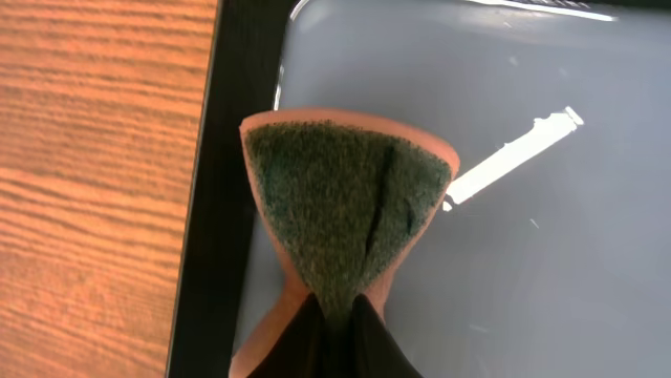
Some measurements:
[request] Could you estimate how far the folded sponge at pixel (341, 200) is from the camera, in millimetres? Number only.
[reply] 87
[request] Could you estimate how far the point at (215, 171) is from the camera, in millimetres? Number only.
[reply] 108
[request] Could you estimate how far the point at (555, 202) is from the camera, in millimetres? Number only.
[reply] 117
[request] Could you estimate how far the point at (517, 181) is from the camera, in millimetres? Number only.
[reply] 119
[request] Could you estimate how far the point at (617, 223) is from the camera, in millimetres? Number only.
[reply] 114
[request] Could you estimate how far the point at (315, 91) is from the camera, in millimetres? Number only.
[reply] 132
